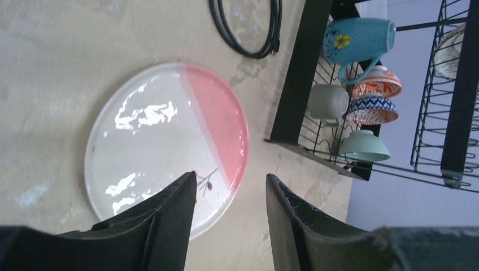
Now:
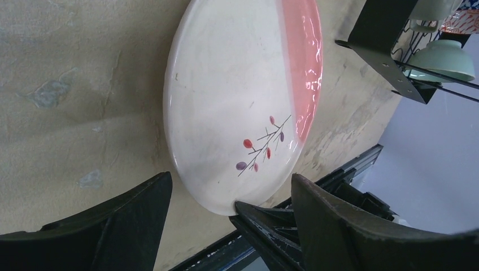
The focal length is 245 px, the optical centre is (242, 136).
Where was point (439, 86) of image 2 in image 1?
[372, 168]
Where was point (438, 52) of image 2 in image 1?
[358, 139]
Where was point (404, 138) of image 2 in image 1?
[368, 215]
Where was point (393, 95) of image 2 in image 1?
[342, 177]
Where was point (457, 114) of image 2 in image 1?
[402, 187]
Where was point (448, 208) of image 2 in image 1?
out of view
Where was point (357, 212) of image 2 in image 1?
on the gripper
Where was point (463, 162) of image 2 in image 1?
hidden
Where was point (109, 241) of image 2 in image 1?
on the gripper
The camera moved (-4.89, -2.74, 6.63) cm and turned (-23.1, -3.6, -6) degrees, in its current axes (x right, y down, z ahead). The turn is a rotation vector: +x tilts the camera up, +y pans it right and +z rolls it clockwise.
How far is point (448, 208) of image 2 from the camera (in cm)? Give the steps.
Match in image 1: out of view, so can't triangulate
Depth ≈ 70.2 cm
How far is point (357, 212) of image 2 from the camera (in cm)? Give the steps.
Match in image 1: it moves with the camera, so can't triangulate
Depth ≈ 8.6 cm
